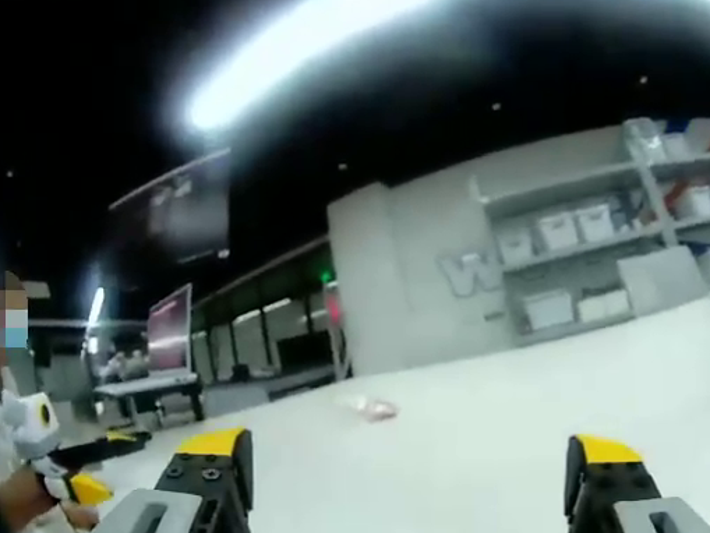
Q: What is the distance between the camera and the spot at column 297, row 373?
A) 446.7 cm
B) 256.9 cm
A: B)
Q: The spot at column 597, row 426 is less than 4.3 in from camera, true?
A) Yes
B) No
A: B)
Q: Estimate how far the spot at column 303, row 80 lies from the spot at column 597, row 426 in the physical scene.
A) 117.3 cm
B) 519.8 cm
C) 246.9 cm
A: C)
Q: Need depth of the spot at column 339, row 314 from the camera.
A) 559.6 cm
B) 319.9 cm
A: B)
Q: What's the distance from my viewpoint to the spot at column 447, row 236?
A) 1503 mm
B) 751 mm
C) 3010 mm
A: C)
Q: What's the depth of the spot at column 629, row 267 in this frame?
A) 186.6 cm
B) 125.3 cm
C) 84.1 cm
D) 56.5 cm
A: C)
